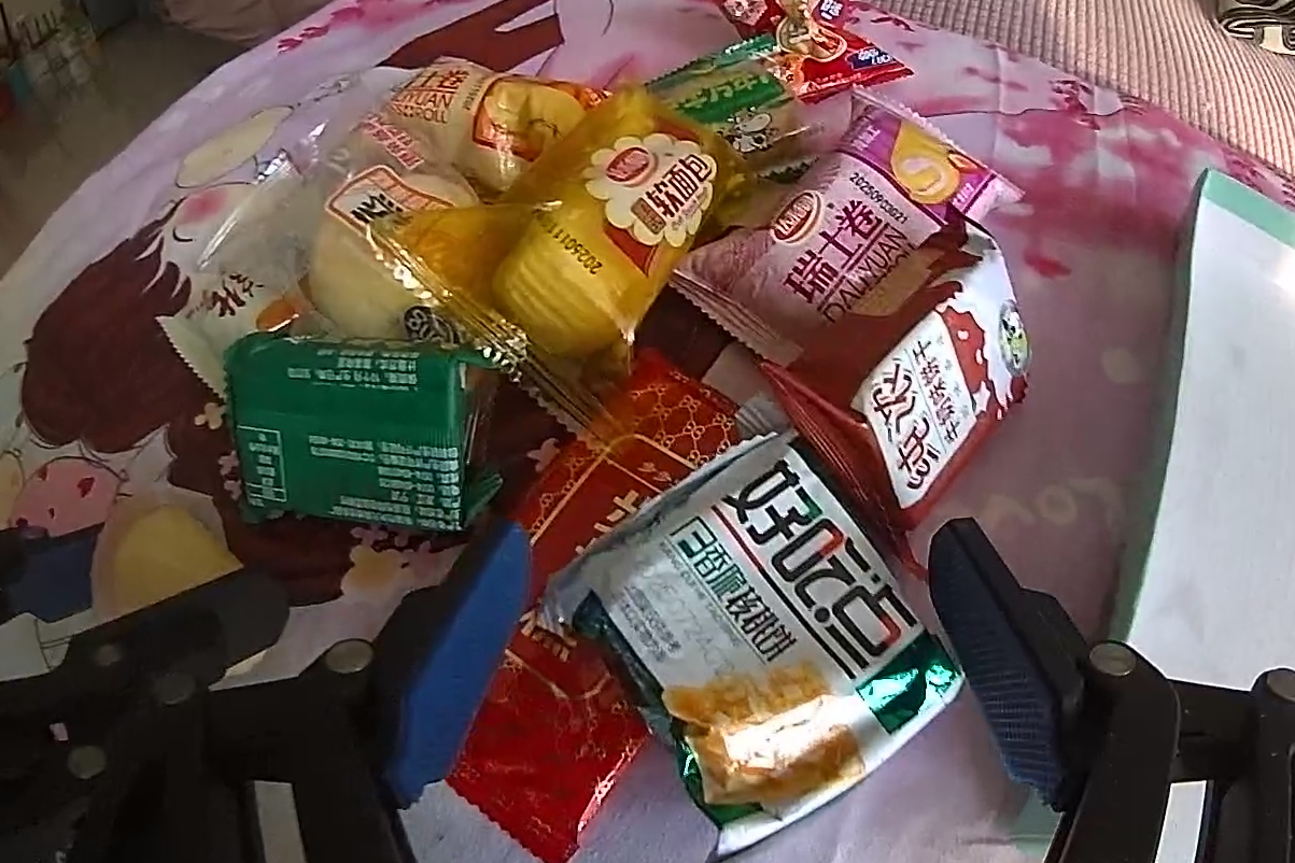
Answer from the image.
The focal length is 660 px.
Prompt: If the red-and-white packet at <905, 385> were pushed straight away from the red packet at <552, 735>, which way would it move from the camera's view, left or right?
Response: right

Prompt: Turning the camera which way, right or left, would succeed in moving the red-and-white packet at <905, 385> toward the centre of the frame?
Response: right

